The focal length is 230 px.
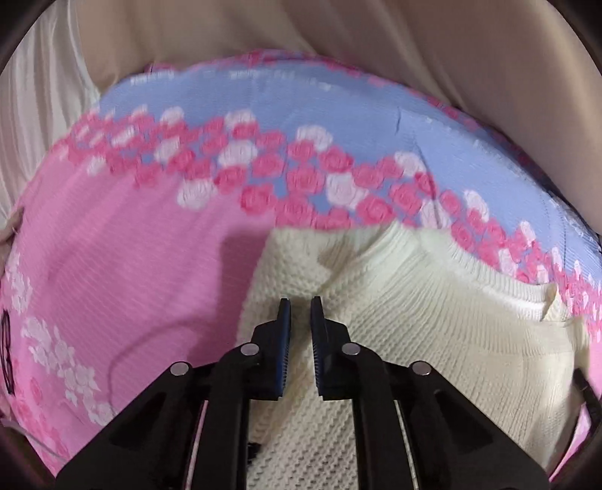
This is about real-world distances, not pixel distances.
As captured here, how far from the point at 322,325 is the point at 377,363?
3.2 centimetres

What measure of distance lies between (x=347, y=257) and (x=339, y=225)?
0.108 feet

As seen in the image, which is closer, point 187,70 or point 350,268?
point 350,268

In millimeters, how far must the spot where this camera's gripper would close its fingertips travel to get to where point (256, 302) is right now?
26

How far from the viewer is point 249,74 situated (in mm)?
277

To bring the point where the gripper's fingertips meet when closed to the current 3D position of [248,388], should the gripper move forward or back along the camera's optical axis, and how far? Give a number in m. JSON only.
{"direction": "back", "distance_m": 0.068}

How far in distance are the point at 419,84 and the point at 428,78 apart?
22 mm

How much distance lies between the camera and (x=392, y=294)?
0.140 meters

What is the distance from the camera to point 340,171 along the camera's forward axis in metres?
0.196

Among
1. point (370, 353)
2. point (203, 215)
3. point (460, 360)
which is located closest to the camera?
point (370, 353)

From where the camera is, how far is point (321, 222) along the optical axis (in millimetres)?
173

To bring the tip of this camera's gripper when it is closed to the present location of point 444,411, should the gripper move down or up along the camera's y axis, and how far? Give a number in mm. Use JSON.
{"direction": "down", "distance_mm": 18}

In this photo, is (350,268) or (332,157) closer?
(350,268)

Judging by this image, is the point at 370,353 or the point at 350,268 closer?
the point at 370,353

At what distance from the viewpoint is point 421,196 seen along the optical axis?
0.190m

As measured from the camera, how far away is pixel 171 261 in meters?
0.153

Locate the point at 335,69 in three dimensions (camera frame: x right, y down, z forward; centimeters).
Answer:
(5.9, -29.7, 31.0)

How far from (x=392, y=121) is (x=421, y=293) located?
0.206m

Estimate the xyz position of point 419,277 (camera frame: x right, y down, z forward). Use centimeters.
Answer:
(8.4, 2.4, 14.7)

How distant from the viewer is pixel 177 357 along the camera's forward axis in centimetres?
12.5

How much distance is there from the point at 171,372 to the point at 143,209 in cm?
16.3

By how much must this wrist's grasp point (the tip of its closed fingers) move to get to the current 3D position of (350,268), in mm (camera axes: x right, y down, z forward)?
(33, -19, 15)

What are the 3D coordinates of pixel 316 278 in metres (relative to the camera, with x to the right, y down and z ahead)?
(0.010, 0.021, 0.142)

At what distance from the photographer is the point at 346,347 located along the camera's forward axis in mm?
77

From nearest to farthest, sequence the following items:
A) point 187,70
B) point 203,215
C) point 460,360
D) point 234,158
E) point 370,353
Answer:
point 370,353, point 460,360, point 203,215, point 234,158, point 187,70

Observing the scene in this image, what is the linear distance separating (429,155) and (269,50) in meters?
0.352

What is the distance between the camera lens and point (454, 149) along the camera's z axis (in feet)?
0.738
